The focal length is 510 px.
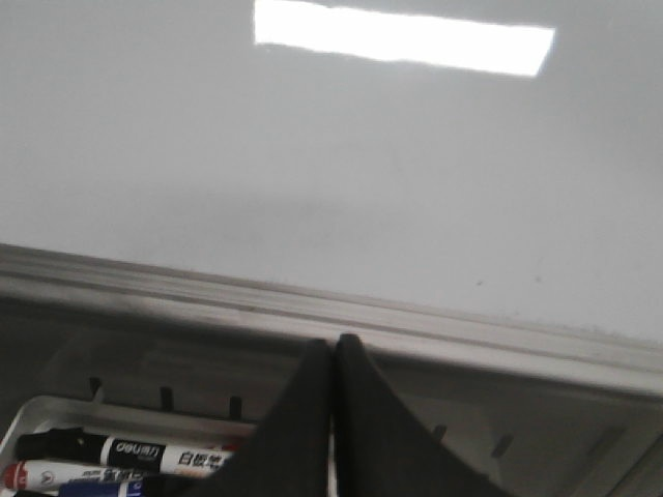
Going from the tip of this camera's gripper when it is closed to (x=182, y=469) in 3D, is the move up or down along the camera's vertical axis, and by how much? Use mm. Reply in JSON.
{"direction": "down", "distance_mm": 95}

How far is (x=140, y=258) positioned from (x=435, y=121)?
125mm

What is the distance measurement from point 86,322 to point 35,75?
9.6cm

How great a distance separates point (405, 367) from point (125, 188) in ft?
0.414

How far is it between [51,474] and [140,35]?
0.229 m

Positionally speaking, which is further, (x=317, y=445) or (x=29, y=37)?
(x=29, y=37)

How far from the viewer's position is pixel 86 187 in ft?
0.632

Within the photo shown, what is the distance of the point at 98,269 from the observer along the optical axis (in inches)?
7.40

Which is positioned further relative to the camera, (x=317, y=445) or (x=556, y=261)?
(x=556, y=261)

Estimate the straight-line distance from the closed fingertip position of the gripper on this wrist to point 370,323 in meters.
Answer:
0.075

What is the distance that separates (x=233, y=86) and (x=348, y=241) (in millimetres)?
75

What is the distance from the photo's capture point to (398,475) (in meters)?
0.065

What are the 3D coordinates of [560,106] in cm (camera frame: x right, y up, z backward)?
(9.0, 5.3, -20.5)

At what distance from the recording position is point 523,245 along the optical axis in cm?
20.0

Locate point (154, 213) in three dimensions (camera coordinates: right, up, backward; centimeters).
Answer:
(-6.9, 0.9, -19.4)

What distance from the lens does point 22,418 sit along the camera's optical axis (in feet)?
0.946

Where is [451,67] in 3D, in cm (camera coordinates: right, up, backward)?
(4.6, 6.8, -20.3)

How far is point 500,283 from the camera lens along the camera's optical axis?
0.199 m

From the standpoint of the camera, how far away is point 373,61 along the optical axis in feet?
0.658

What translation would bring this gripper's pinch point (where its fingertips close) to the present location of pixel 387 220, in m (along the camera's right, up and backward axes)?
(0.020, 0.039, -0.081)

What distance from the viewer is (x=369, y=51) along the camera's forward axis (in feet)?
0.658

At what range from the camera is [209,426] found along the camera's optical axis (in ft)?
0.963

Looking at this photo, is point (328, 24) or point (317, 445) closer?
point (317, 445)

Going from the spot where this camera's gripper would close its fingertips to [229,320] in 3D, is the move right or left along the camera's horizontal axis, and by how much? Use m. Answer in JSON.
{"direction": "left", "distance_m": 0.040}

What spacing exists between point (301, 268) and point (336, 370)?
10.0cm
